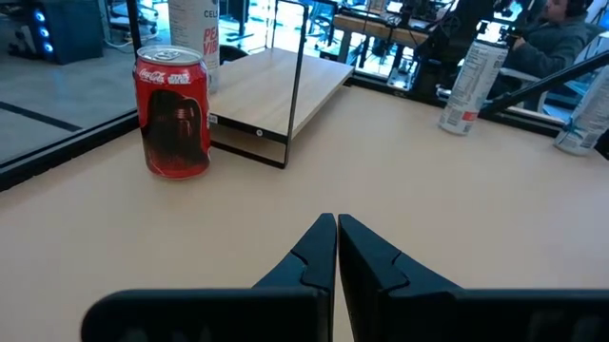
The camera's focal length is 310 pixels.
Input: I'm wondering how far the surface at (x=571, y=266) is from the surface at (x=558, y=221).
Output: 8.4 cm
Input: Which has the lower depth value, the surface at (x=14, y=31) or the surface at (x=558, y=221)?
Output: the surface at (x=558, y=221)
Input: For this image, determine the depth of the surface at (x=571, y=266).
Output: 31.6 cm
Input: Order the surface at (x=401, y=140) and the surface at (x=16, y=199) by distance to the camera: which is closest?
Output: the surface at (x=16, y=199)
Input: How far is the surface at (x=31, y=35) away from the surface at (x=247, y=16)?
Output: 206.6 cm
Input: How far is the surface at (x=16, y=199) from the surface at (x=14, y=31)?
Output: 299.6 cm
Input: Quick one: depth of the surface at (x=247, y=16)?
Output: 360.1 cm
Input: Depth to the surface at (x=31, y=35), please.
Output: 227.7 cm
